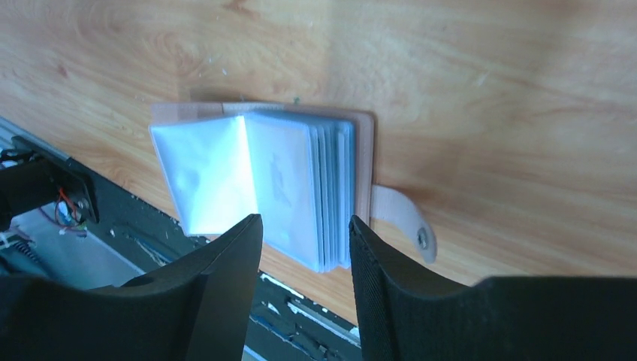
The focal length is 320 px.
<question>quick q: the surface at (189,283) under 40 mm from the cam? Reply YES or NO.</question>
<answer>NO</answer>
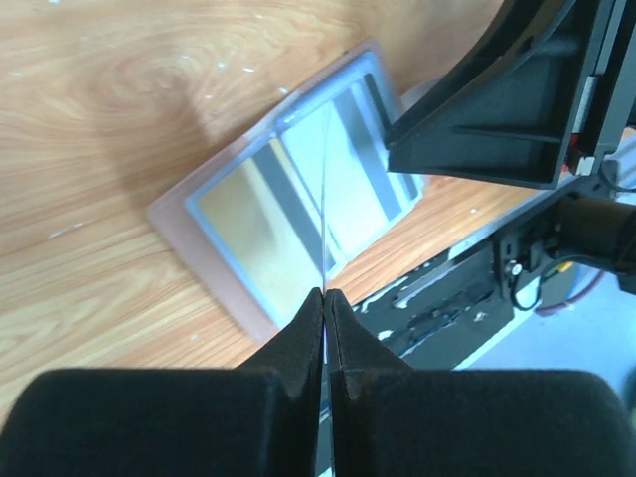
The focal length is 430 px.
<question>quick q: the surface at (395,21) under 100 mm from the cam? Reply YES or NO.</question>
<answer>NO</answer>
